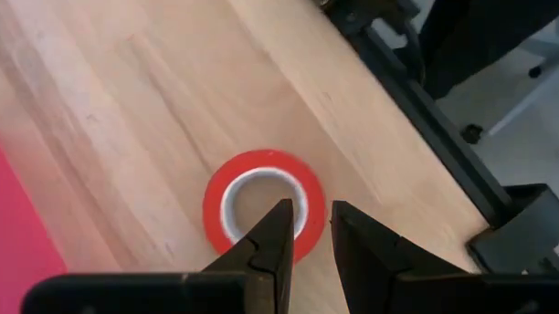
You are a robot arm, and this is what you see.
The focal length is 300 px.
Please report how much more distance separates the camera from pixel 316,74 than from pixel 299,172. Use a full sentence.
Depth-wise, pixel 316,74 exceeds pixel 299,172 by 3.7 centimeters.

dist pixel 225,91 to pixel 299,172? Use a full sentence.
As the crow flies, pixel 225,91 to pixel 299,172 is 7.3 centimeters.

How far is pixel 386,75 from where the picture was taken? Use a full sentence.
The picture puts pixel 386,75 at a depth of 17.6 centimeters.

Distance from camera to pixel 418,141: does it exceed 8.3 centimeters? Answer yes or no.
Yes

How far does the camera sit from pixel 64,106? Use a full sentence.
The distance from the camera to pixel 64,106 is 18.1 centimeters.

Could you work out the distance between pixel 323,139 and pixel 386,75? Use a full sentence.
The 3D distance between pixel 323,139 and pixel 386,75 comes to 5.5 centimeters.

